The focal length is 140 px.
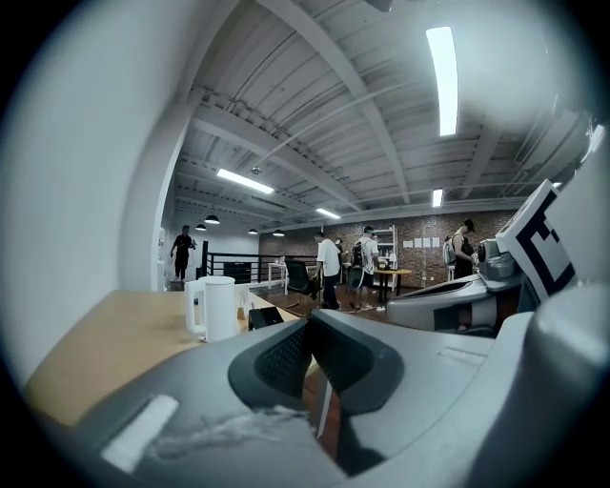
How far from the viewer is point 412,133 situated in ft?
5.408

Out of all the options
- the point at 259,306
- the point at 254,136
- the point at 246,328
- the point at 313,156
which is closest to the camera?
the point at 246,328

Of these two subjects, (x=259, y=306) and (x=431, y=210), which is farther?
(x=431, y=210)

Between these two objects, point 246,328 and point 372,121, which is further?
point 372,121

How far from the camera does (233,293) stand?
46.9 cm

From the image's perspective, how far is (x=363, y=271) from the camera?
263.4 centimetres

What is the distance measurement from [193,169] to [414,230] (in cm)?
638.1

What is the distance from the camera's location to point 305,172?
2.629m

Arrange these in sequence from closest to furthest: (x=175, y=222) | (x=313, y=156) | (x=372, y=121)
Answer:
(x=372, y=121), (x=313, y=156), (x=175, y=222)

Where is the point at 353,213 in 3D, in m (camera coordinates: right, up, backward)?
(1.680, 0.976, -5.030)

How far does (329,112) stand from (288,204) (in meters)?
3.362

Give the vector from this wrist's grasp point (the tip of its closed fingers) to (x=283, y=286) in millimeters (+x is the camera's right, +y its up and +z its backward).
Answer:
(-728, -1396, -4201)

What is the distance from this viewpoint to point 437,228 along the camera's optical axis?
357.2cm

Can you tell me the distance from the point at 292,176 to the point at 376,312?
3530 millimetres

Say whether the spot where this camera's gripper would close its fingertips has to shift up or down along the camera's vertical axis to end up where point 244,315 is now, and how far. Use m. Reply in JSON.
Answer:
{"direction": "down", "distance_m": 0.306}

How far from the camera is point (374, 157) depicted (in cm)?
244.7

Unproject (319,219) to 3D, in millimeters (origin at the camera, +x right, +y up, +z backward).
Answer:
(489, 761, -5353)

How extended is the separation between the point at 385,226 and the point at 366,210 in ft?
2.878

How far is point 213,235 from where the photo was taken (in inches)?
180.37

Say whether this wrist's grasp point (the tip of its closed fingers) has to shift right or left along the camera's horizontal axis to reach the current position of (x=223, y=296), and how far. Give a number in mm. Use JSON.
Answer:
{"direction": "left", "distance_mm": 285}

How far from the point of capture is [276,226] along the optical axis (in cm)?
557.8

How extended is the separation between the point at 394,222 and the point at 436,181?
192.0 centimetres

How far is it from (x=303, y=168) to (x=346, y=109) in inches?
51.06

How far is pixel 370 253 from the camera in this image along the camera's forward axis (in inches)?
104.47

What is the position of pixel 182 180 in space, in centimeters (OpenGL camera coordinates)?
(-355.8, 170.1, -319.1)

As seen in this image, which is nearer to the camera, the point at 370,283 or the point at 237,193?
the point at 370,283

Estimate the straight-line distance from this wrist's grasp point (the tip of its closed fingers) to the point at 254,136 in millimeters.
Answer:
2432
